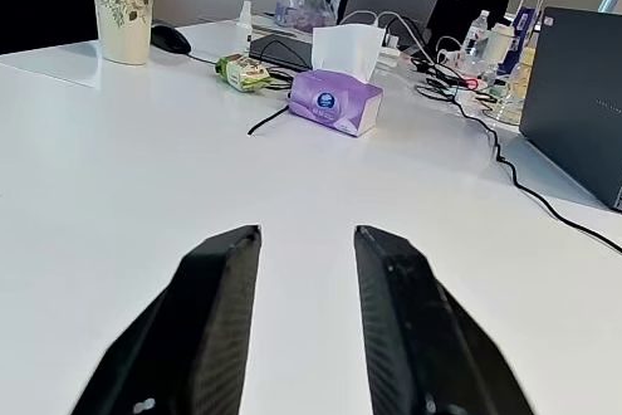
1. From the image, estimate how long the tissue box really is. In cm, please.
~13.9 centimeters
